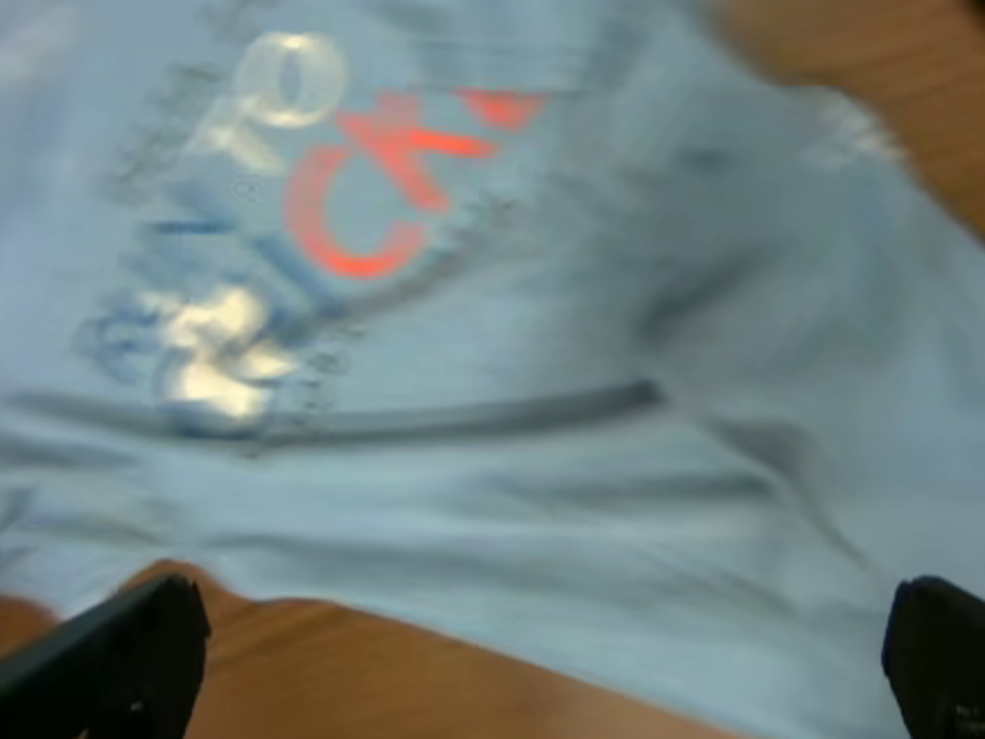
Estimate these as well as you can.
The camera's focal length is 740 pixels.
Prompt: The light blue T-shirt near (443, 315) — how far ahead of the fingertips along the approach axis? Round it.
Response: 9 inches.

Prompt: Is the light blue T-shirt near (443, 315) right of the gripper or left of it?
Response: Left.

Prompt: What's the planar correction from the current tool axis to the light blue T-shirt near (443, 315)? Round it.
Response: 2 inches left, 2 inches down.

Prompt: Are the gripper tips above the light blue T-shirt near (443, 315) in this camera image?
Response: No.

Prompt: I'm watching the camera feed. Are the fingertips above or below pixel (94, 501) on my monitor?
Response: Below.

